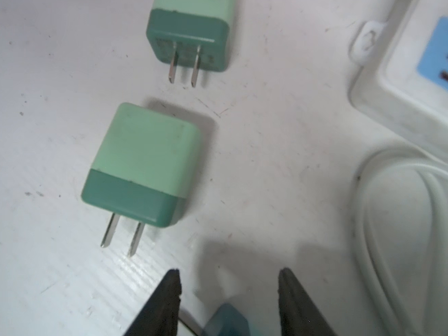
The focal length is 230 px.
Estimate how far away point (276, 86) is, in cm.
13.4
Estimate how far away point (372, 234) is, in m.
0.117
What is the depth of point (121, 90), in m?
0.134
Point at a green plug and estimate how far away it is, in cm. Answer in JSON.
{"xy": [191, 17], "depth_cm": 11.3}
